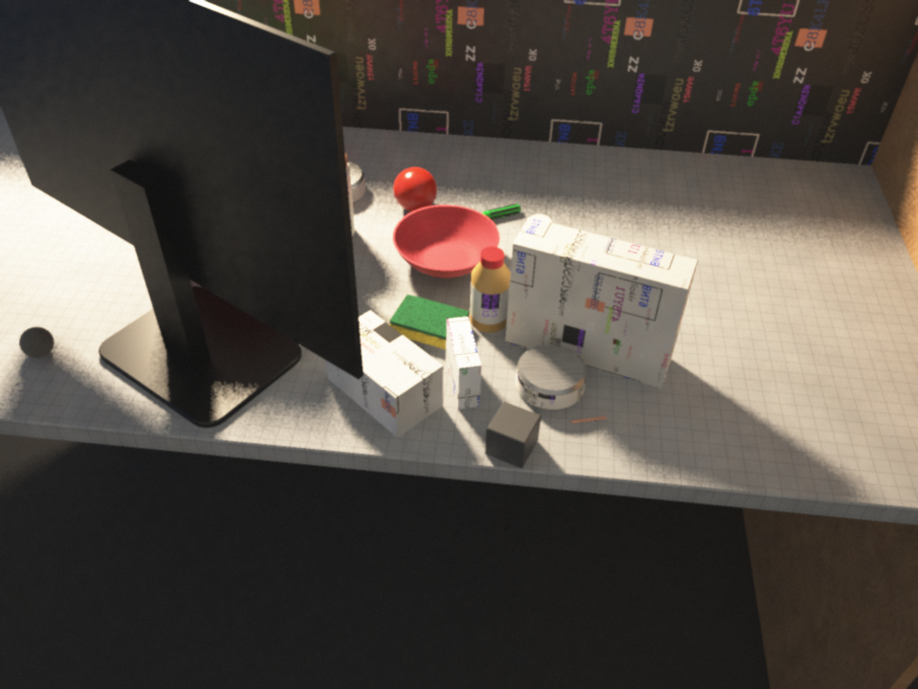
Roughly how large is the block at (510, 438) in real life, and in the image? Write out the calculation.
True size: about 6.2 cm
Endpoints: (502, 459), (522, 409)
Size in the image = sqrt((522 - 502)^2 + (459 - 409)^2) = 54 px
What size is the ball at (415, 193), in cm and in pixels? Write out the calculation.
True size: about 6.2 cm
Endpoints: (415, 167), (415, 210)
Size in the image = 210 - 167 = 43 px
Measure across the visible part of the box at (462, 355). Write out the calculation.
True size: about 10.9 cm
Endpoints: (455, 318), (472, 406)
Size in the image = sqrt((472 - 455)^2 + (406 - 318)^2) = 90 px
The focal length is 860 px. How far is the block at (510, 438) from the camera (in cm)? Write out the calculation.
Distance from the camera = focal length * true size / size in the image = 860 * 6.2 / 54 = 98.7 cm
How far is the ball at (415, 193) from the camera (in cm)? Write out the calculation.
Distance from the camera = focal length * true size / size in the image = 860 * 6.2 / 43 = 124.0 cm
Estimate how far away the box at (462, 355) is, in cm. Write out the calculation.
Distance from the camera = focal length * true size / size in the image = 860 * 10.9 / 90 = 104.2 cm
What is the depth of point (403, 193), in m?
1.285
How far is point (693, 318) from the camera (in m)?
1.164
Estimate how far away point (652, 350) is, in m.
1.034
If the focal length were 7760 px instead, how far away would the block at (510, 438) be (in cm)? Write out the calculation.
Distance from the camera = focal length * true size / size in the image = 7760 * 6.2 / 54 = 891.0 cm
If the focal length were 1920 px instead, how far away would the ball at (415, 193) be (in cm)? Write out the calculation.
Distance from the camera = focal length * true size / size in the image = 1920 * 6.2 / 43 = 276.8 cm
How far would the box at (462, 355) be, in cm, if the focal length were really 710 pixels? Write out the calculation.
Distance from the camera = focal length * true size / size in the image = 710 * 10.9 / 90 = 86.0 cm
